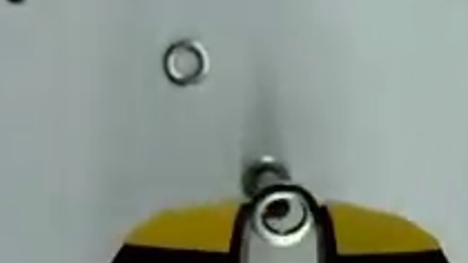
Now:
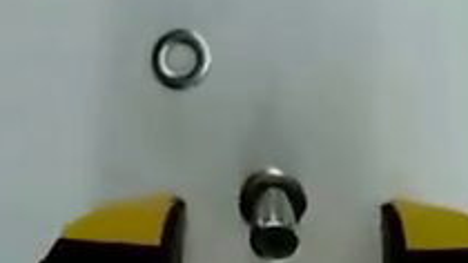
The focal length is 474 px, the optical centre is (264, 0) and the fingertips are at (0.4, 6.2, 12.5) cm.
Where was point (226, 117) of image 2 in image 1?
[223, 111]
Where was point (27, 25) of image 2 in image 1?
[57, 33]
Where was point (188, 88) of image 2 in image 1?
[192, 86]
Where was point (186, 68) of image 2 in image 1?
[190, 70]
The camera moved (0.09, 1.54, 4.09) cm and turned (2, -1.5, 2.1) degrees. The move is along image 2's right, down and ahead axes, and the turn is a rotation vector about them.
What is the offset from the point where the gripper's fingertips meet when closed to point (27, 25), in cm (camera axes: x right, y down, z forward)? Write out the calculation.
In image 1: (57, 33)
Lens distortion: too large to triangulate
Depth by eye ≈ 15.7 cm
Right of the camera ≈ -8.6 cm
Down from the camera ≈ 0.9 cm
Offset = (right, down, depth) - fingertips = (-8.6, 0.9, 15.7) - (0.4, 6.2, 12.5) = (-9.0, -5.3, 3.2) cm
Would closing now pinch that exact spot? no
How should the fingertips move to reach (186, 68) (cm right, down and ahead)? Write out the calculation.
In image 1: (190, 70)
Lens distortion: too large to triangulate
Depth by eye ≈ 15.1 cm
Right of the camera = (x - centre x) * depth / focal length = (186 - 264) * 15.1 / 474 = -2.5 cm
Down from the camera = (y - centre y) * depth / focal length = (68 - 0) * 15.1 / 474 = 2.2 cm
Offset = (right, down, depth) - fingertips = (-2.5, 2.2, 15.1) - (0.4, 6.2, 12.5) = (-2.9, -4.0, 2.6) cm
Would closing now pinch that exact spot? no
